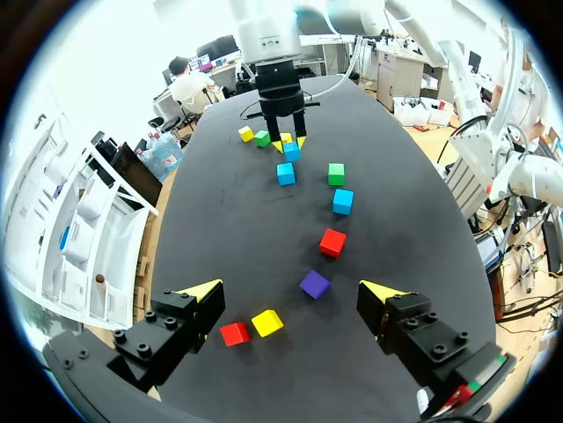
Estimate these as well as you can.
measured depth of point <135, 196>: 121 cm
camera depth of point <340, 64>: 209 cm
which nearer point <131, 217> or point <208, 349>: point <208, 349>
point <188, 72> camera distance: 139 cm
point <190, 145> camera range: 56 cm
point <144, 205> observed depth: 134 cm
